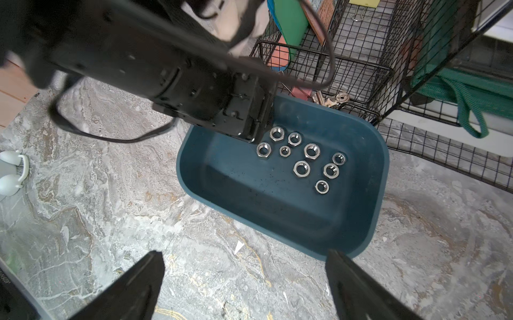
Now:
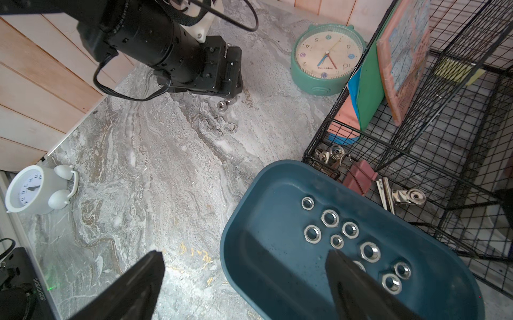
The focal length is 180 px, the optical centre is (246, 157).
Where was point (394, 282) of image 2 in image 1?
[333, 169]
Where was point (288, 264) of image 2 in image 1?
[247, 182]
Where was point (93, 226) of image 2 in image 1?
[53, 201]
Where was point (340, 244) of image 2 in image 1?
[287, 152]
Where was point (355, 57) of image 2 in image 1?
out of view
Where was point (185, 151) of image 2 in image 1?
[139, 111]
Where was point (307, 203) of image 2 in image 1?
hidden
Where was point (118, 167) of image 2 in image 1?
[71, 141]
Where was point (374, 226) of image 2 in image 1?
[312, 129]
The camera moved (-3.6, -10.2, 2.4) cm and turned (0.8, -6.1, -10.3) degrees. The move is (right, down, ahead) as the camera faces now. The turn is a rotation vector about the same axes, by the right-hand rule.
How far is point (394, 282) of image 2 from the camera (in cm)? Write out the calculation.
Same point in image 1: (333, 169)
Lens distortion: small, but non-square pixels can throw off triangulation
Depth ≈ 22.6 cm
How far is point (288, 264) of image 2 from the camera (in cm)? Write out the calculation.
Same point in image 1: (247, 182)
Lens distortion: small, but non-square pixels can throw off triangulation
Depth ≈ 25.8 cm
